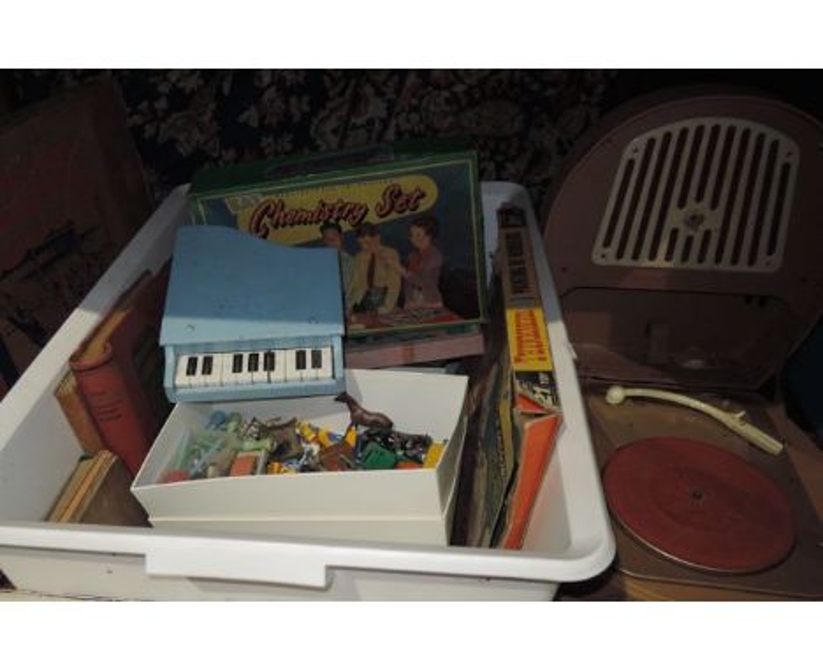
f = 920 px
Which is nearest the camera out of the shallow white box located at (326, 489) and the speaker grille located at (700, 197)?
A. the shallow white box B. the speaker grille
A
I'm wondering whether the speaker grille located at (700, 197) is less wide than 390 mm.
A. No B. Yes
B
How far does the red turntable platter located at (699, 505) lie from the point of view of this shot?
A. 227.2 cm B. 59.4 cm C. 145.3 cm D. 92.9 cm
D
